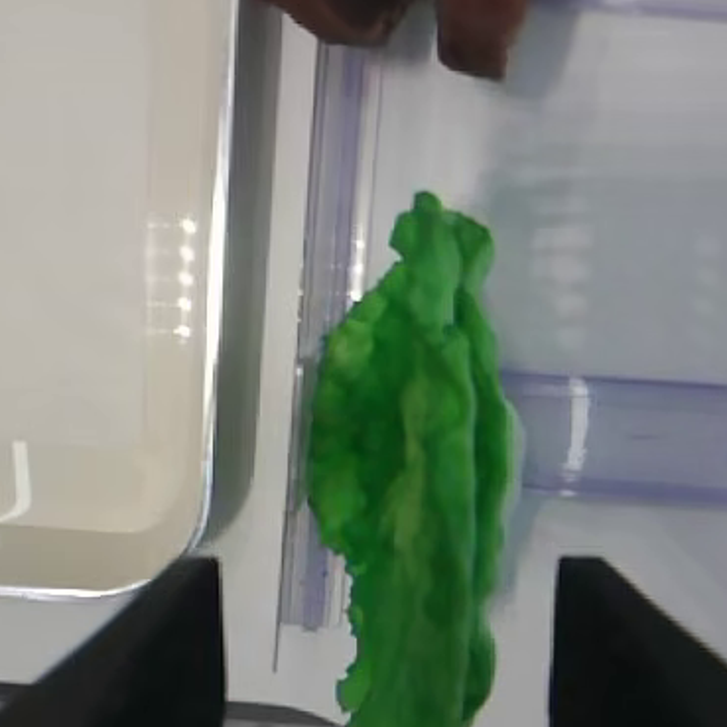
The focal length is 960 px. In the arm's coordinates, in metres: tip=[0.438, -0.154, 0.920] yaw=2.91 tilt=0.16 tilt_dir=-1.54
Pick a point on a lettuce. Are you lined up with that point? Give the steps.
Lettuce: at (414, 515)
Where the gripper would land: (396, 505)
Offset right in the picture ≈ 0.004 m
Offset up in the picture ≈ -0.002 m
Picture right, in the arm's axes = (cos(yaw), sin(yaw)) = (cos(2.91), sin(2.91)) = (-0.973, 0.230)
Picture up, in the arm's axes = (-sin(yaw), cos(yaw)) = (-0.230, -0.973)
Move = offset right × picture right + offset up × picture up = 0.004 × (-0.973, 0.230) + (-0.002) × (-0.230, -0.973) = (-0.003, 0.003) m
New position = tip + move = (0.438, -0.154) + (-0.003, 0.003) = (0.435, -0.151) m
Distance to move = √((-0.003)² + 0.003²) = 0.004 m
Lined up (within 0.02 m)? 0.004 < 0.02, so yes
